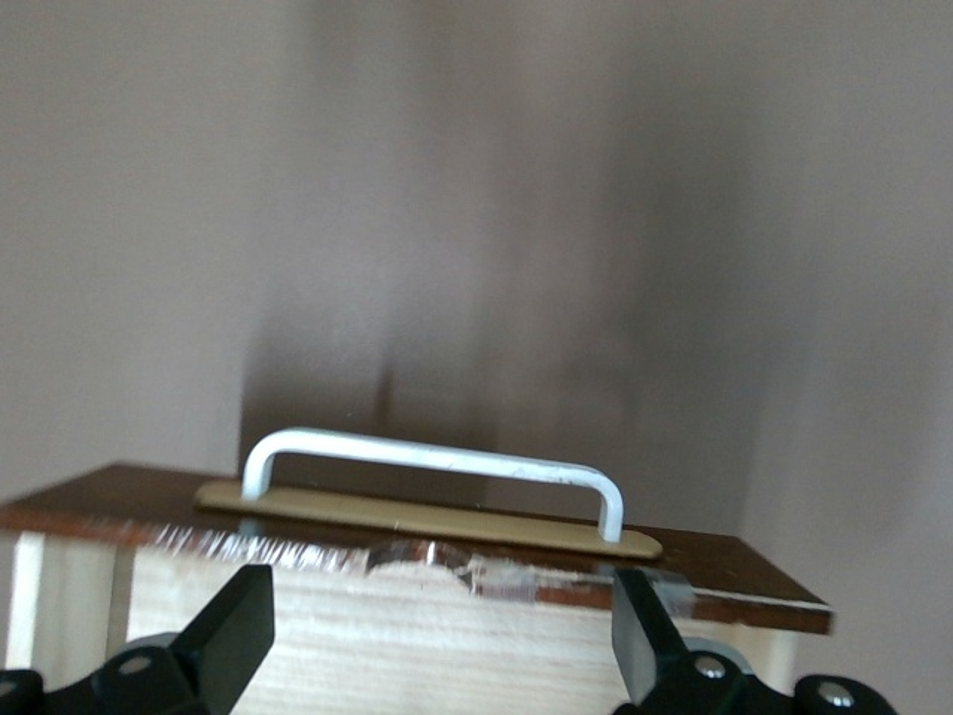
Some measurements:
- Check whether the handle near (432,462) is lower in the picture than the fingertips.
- No
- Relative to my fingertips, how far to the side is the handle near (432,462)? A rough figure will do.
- Left 12 millimeters
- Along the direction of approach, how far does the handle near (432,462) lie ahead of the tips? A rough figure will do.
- 105 millimeters
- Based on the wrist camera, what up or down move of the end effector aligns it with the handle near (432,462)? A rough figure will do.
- Up 7 millimeters
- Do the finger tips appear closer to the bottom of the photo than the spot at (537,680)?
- No
